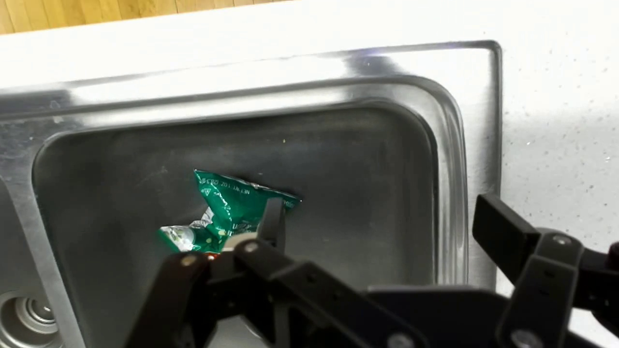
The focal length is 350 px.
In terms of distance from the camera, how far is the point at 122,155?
0.400 metres

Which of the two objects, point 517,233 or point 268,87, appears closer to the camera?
point 517,233

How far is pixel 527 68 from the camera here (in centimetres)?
27.0

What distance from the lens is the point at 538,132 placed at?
0.929 ft

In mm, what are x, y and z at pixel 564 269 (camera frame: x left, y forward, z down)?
(-66, 93, 25)

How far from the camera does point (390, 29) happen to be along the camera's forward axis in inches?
10.42

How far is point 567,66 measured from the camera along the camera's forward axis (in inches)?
10.56

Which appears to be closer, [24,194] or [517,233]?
[517,233]

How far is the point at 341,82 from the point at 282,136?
0.127 m

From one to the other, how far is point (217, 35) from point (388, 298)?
0.794 feet

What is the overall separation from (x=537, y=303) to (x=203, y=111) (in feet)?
0.837

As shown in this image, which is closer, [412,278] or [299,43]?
[299,43]

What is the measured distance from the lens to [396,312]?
0.088 m

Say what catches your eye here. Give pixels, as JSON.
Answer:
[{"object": "green snack packet", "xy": [234, 203]}]

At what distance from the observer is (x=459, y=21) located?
0.261 metres

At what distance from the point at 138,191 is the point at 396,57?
0.331m

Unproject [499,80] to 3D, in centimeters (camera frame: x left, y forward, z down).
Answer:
(-13.9, 26.4, -7.0)

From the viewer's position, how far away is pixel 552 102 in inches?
10.86
